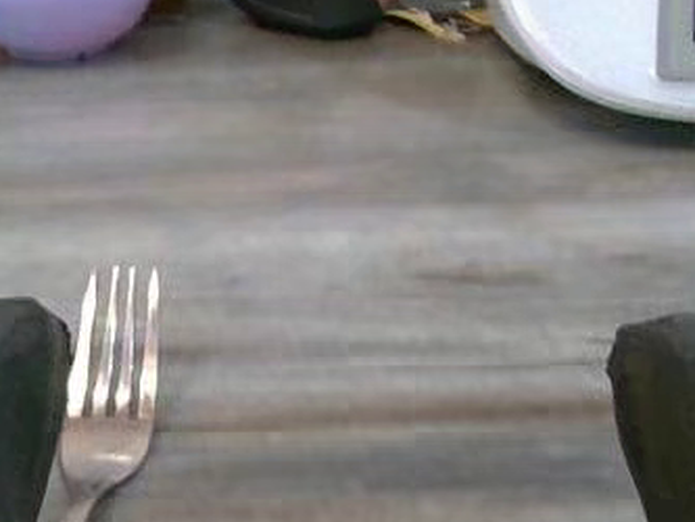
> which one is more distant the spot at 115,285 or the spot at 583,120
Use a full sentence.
Between the spot at 583,120 and the spot at 115,285, the one that lies farther from the camera is the spot at 583,120.
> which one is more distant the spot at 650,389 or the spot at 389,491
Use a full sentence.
Between the spot at 389,491 and the spot at 650,389, the one that lies farther from the camera is the spot at 389,491.
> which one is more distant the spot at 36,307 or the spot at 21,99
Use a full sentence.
Between the spot at 21,99 and the spot at 36,307, the one that lies farther from the camera is the spot at 21,99.
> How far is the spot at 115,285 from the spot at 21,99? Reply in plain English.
Straight-line distance, the spot at 115,285 to the spot at 21,99: 22.9 cm.
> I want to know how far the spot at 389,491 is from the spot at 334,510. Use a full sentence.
The 3D distance between the spot at 389,491 and the spot at 334,510 comes to 1.4 cm.
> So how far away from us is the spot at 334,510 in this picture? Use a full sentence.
The distance between the lens and the spot at 334,510 is 18.3 cm.
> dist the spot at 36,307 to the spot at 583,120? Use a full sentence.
Taking depth into account, the spot at 36,307 and the spot at 583,120 are 38.1 cm apart.
